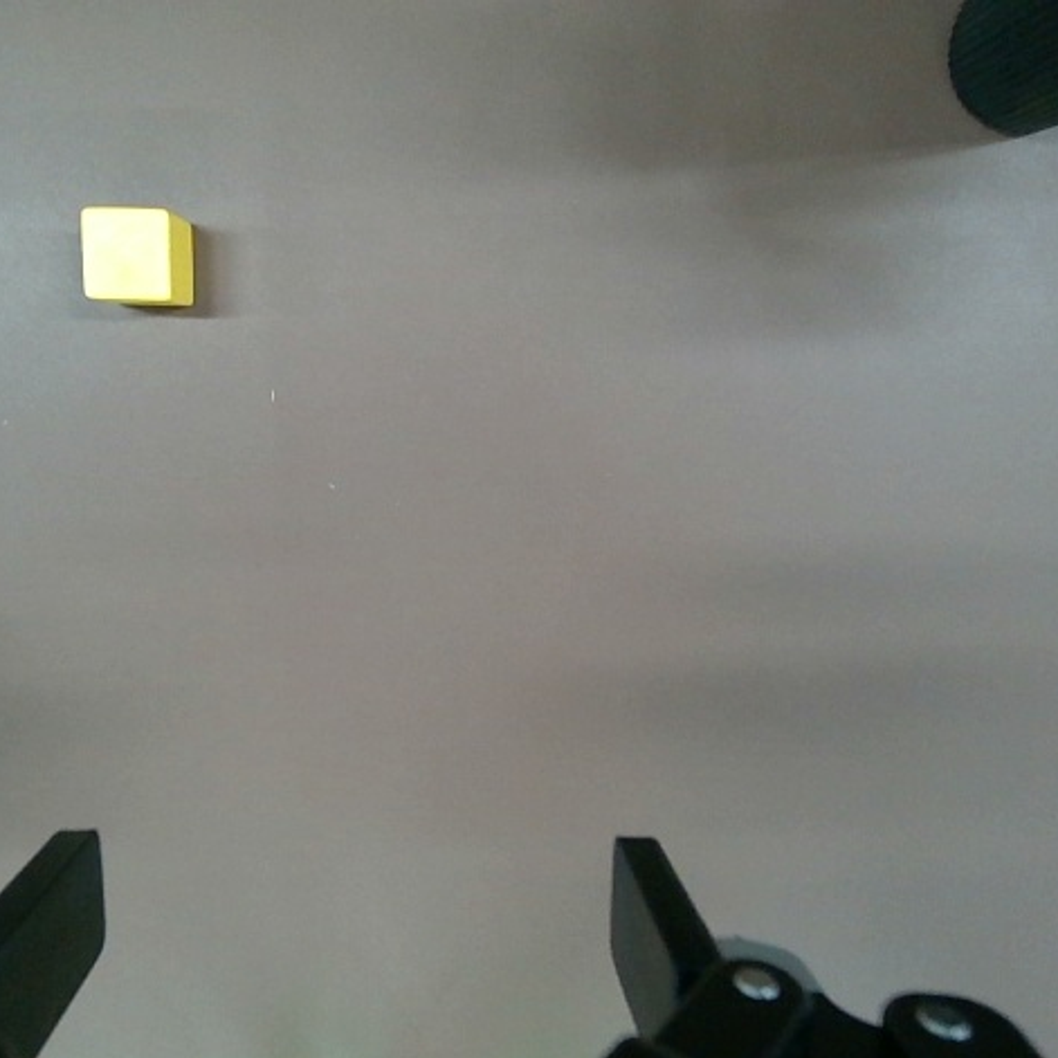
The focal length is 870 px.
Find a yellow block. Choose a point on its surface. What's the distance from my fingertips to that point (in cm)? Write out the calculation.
Where the fingertips would meet: at (366, 859), depth ≈ 16.4 cm
Yellow block: at (135, 245), depth ≈ 48.4 cm
Forward = object depth − fingertip depth = 48.4 − 16.4 = 32.0 cm
Right of the fingertips ≈ -15.0 cm
Down from the fingertips ≈ -22.6 cm
Distance = √(forward² + right² + down²) = √(32.0² + (-15.0)² + (-22.6)²) = 41.9 cm
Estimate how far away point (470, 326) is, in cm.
53.7
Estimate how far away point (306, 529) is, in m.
0.56
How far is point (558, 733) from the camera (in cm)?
58.7
